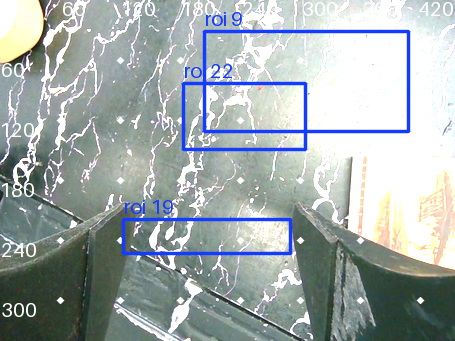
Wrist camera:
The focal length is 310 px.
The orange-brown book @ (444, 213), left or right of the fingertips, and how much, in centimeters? Best guess: 18.1 centimetres right.
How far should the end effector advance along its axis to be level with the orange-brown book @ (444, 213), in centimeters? 4.7 centimetres along the approach axis.
